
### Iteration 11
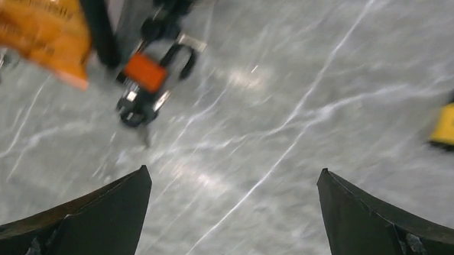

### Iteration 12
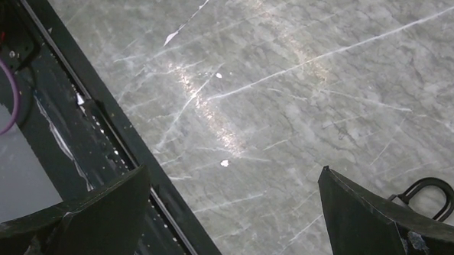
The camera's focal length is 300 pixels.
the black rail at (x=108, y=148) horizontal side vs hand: left
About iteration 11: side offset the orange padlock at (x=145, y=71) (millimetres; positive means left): 108
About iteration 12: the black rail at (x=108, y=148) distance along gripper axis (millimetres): 171
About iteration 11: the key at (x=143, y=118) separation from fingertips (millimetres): 237
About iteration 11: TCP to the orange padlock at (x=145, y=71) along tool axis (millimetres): 190
